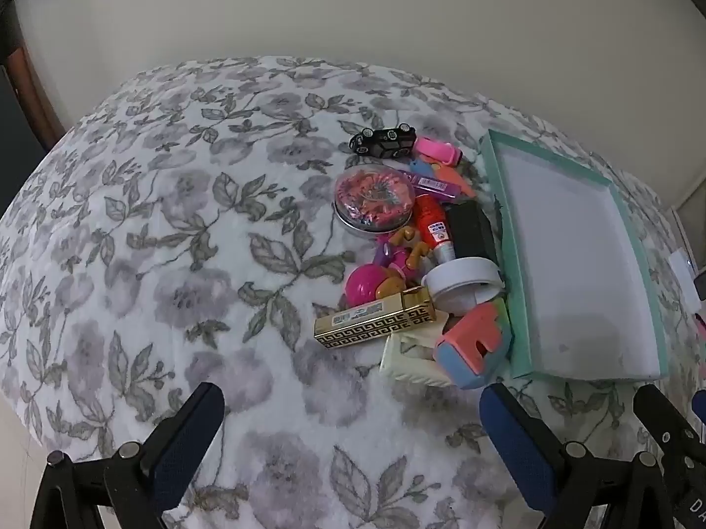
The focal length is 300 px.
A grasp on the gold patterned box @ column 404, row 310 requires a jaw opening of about 2 cm.
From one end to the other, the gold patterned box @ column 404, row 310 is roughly 8 cm.
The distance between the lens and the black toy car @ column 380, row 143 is 28 cm.
